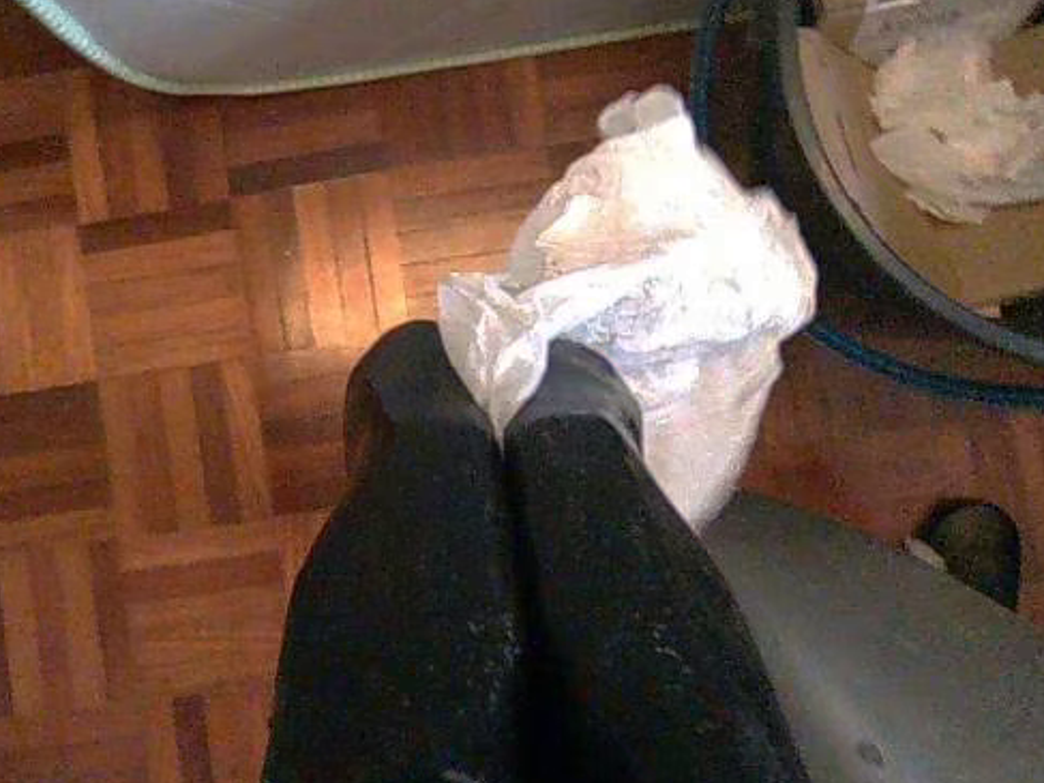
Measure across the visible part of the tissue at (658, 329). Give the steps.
Real span: about 4.4 cm
Opposite edges: (532, 210), (758, 423)
Span in the image = sqrt((758 - 532)^2 + (423 - 210)^2) = 311 px
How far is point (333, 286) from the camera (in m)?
0.660
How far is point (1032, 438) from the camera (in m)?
0.620
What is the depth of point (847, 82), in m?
0.477
